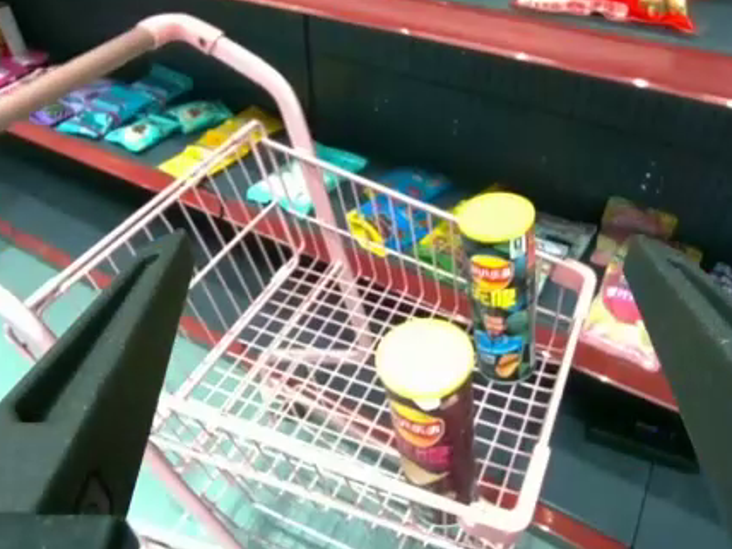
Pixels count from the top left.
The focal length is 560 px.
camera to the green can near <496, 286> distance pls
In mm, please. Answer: roughly 526 mm
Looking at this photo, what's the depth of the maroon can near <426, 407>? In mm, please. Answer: roughly 376 mm
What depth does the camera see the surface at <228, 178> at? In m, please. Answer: roughly 1.067 m
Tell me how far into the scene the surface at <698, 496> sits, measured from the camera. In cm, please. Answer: roughly 102.3 cm
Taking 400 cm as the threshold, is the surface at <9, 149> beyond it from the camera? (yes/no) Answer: no
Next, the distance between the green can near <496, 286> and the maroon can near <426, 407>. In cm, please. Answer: roughly 18.9 cm
